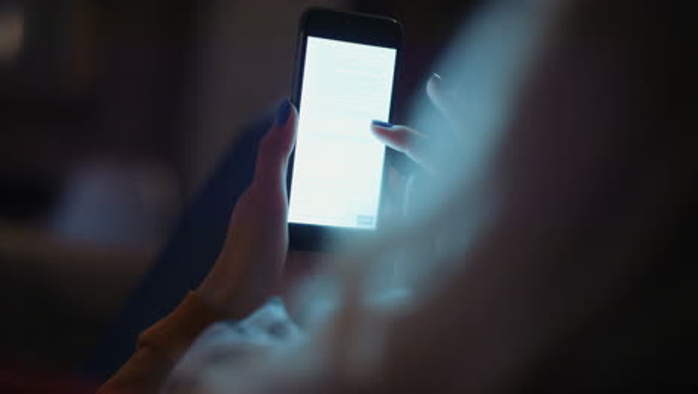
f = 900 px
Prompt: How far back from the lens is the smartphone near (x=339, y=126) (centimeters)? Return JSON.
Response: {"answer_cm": 50.0}

